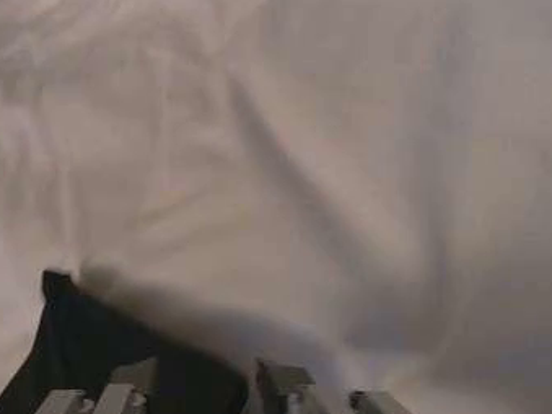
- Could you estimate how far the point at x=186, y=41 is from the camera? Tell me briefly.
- Roughly 404 mm.
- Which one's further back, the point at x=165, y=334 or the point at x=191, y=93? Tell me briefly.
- The point at x=191, y=93, I'd say.
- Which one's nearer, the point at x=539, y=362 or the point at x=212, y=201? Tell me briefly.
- The nearer one is the point at x=539, y=362.
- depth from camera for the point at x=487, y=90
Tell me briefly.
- The point at x=487, y=90 sits about 227 mm away.
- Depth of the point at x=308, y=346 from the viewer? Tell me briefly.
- I'd estimate 247 mm.
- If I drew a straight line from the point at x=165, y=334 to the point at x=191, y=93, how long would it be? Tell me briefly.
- I get 147 mm.
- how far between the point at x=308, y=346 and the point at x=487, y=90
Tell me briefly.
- My estimate is 110 mm.
